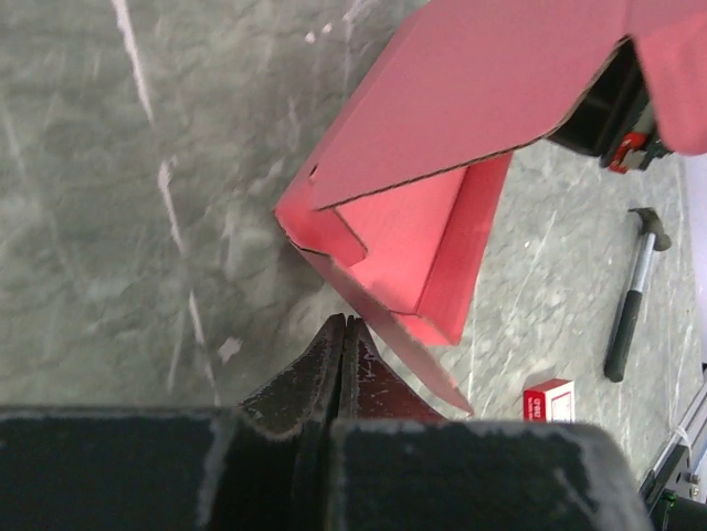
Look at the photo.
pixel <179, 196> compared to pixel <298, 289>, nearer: Pixel <179, 196>.
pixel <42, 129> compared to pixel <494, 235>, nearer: Pixel <42, 129>.
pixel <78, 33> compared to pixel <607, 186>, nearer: Pixel <78, 33>.
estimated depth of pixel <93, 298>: 13.5 centimeters.
